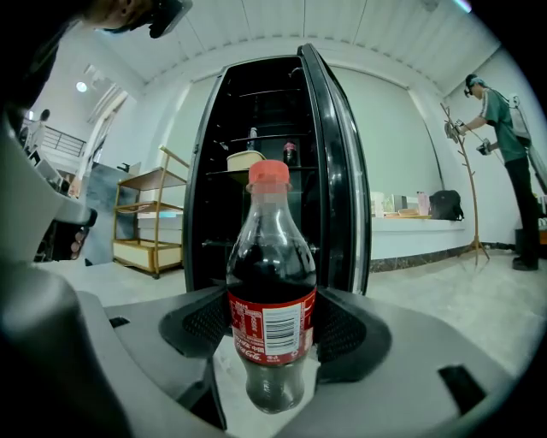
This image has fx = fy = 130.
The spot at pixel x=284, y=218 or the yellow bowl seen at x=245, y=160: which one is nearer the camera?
spot at pixel x=284, y=218

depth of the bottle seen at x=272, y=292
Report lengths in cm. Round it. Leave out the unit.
6

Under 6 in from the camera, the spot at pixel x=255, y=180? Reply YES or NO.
YES

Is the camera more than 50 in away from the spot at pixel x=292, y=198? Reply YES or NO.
NO

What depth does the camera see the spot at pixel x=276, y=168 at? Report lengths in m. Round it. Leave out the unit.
0.07

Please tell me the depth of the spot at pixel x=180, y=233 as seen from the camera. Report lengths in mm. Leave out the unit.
878

